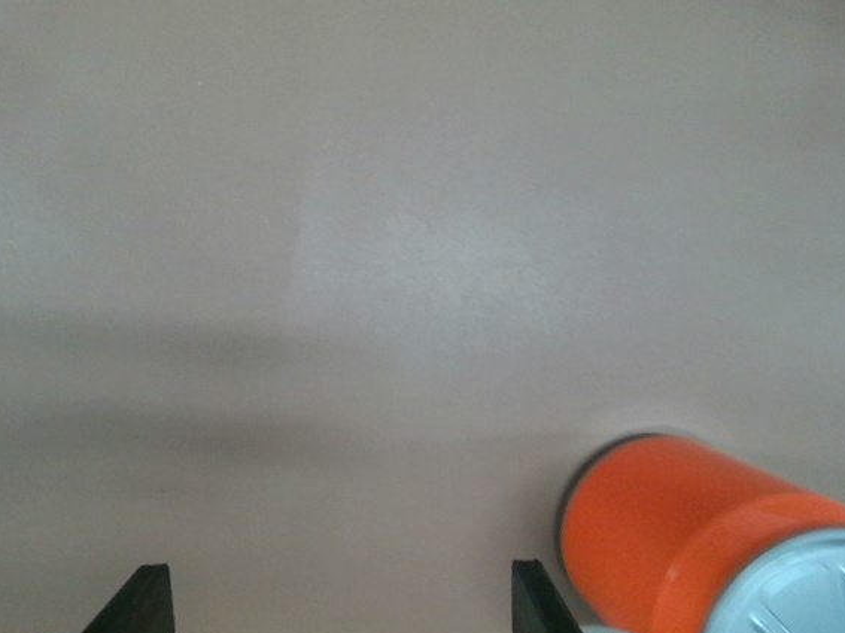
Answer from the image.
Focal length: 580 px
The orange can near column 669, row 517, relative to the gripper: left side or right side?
Right.

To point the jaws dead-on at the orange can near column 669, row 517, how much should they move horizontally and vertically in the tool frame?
8.5 inches to the right, then 3.1 inches down.

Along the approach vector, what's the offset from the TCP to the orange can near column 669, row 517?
About 9.0 inches.

